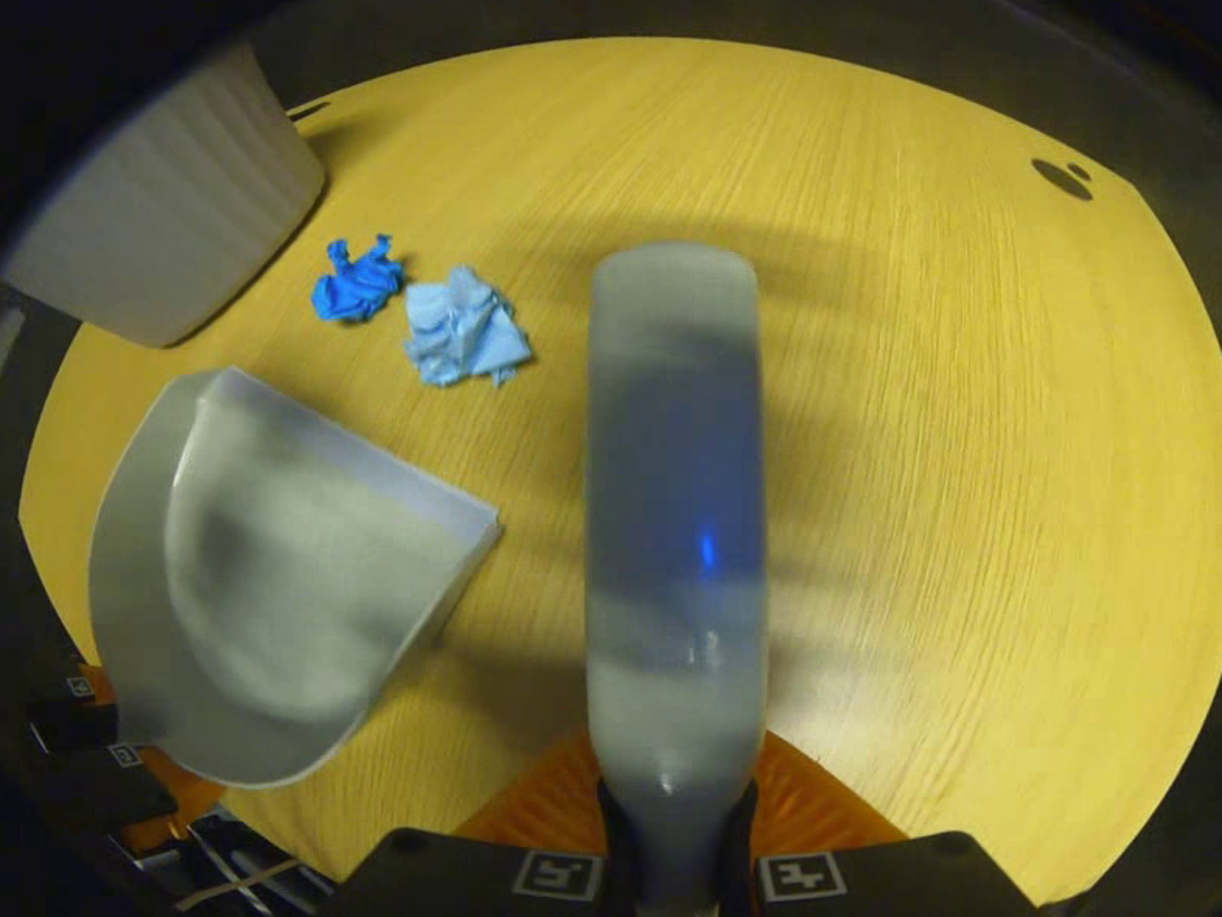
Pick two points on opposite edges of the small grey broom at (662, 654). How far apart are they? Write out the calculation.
Actual size ≈ 3.4 cm
Edge pixels: (586, 655), (766, 653)
Apparent size = √((766 − 586)² + (655 − 653)²) = 180 px
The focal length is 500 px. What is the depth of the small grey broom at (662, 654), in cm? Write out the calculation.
Distance = focal length × actual size ÷ apparent size = 500 × 3.4 ÷ 180 = 9.4 cm
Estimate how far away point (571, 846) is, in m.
0.074
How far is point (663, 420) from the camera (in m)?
0.087
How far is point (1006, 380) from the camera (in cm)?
18.6
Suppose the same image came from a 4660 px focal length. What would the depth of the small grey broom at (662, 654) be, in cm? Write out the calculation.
Distance = focal length × actual size ÷ apparent size = 4660 × 3.4 ÷ 180 = 88.0 cm
